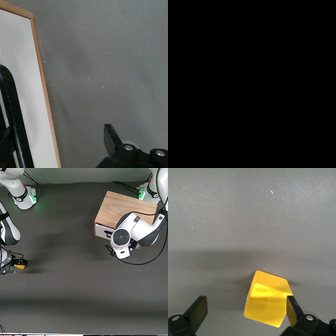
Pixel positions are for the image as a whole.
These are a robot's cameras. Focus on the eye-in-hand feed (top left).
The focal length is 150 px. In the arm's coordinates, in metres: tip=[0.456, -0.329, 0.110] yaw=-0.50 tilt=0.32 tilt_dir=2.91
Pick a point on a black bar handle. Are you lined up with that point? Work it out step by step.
Black bar handle: at (11, 96)
Spot straight below the gripper: (85, 100)
Error right in the picture ≈ -0.024 m
Error up in the picture ≈ 0.055 m
Picture right, in the arm's axes = (cos(yaw), sin(yaw)) = (cos(-0.50), sin(-0.50)) = (0.878, -0.479)
Picture up, in the arm's axes = (-sin(yaw), cos(yaw)) = (0.479, 0.878)
Move = error right · picture right + error up · picture up = -0.024 · (0.878, -0.479) + 0.055 · (0.479, 0.878) = (0.005, 0.060) m
Goal = tip + move = (0.456, -0.329) + (0.005, 0.060) = (0.461, -0.269) m
Length of the move = √(0.005² + 0.060²) = 0.060 m
Lined up (within 0.02 m)? 0.060 ≥ 0.02, so no
